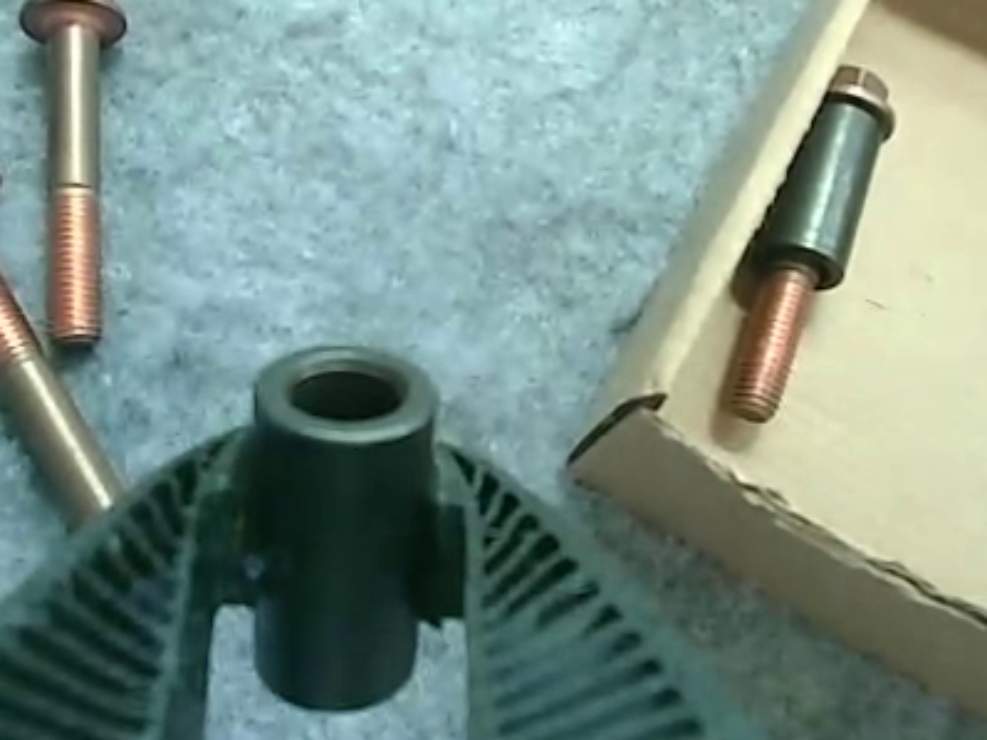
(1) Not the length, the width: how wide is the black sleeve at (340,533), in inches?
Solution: 0.8 in
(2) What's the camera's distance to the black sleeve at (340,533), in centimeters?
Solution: 11.1 cm
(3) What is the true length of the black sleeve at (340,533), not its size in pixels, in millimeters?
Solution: 38 mm
